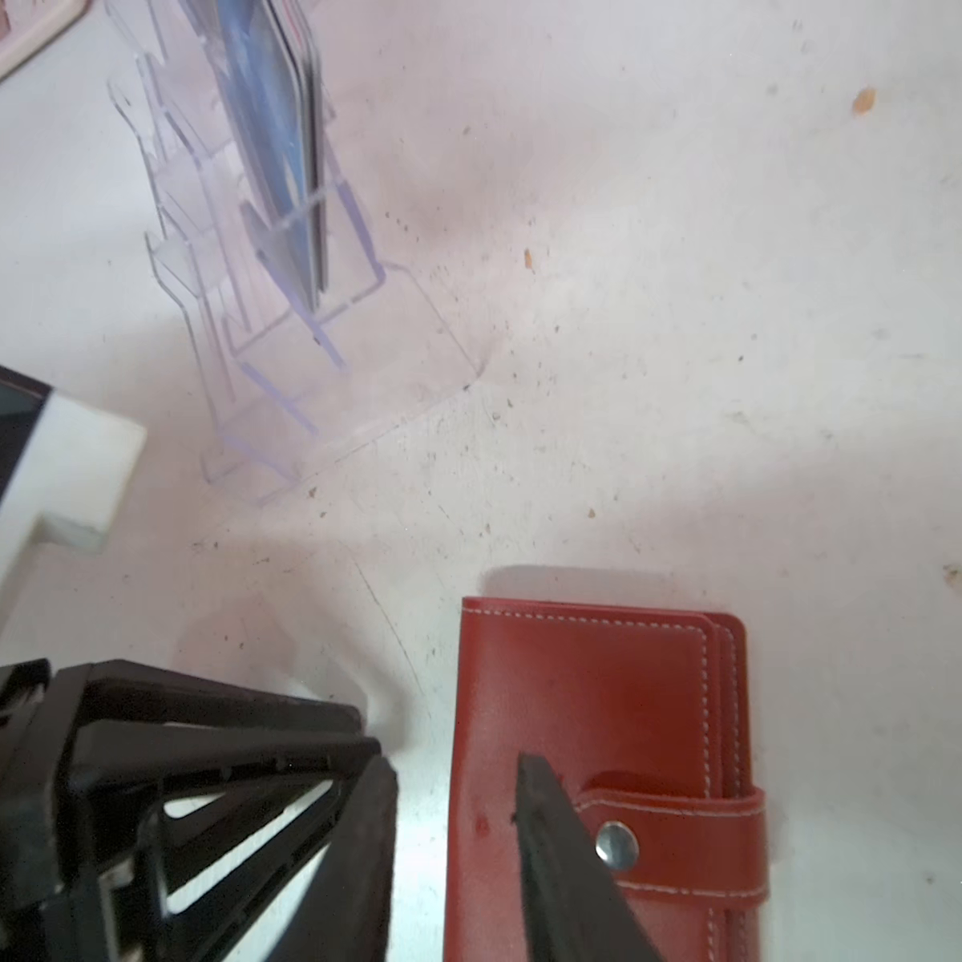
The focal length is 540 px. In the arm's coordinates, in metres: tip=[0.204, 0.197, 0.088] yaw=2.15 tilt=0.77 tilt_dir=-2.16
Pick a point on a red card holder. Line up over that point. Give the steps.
Red card holder: pixel (606, 689)
Spot straight below the gripper: (518, 723)
Gap right in the picture ≈ 0.024 m
Gap up in the picture ≈ 0.009 m
Picture right, in the arm's axes = (cos(yaw), sin(yaw)) = (cos(2.15), sin(2.15)) = (-0.547, 0.837)
Picture up, in the arm's axes = (-sin(yaw), cos(yaw)) = (-0.837, -0.547)
Move = gap right * picture right + gap up * picture up = 0.024 * (-0.547, 0.837) + 0.009 * (-0.837, -0.547) = (-0.021, 0.015) m
Goal = tip + move = (0.204, 0.197) + (-0.021, 0.015) = (0.183, 0.212) m
Length of the move = sqrt((-0.021)^2 + 0.015^2) = 0.026 m
Lined up before moving (within 0.02 m)? 0.026 >= 0.02, so no
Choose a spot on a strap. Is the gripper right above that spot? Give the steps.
Strap: pixel (702, 859)
Spot straight below the gripper: (518, 723)
Gap right in the picture ≈ 0.043 m
Gap up in the picture ≈ -0.025 m
Picture right, in the arm's axes = (cos(yaw), sin(yaw)) = (cos(2.15), sin(2.15)) = (-0.547, 0.837)
Picture up, in the arm's axes = (-sin(yaw), cos(yaw)) = (-0.837, -0.547)
Move = gap right * picture right + gap up * picture up = 0.043 * (-0.547, 0.837) + (-0.025) * (-0.837, -0.547) = (-0.003, 0.050) m
Goal = tip + move = (0.204, 0.197) + (-0.003, 0.050) = (0.201, 0.247) m
Length of the move = sqrt((-0.003)^2 + 0.050^2) = 0.050 m
Lined up (within 0.02 m)? 0.050 >= 0.02, so no
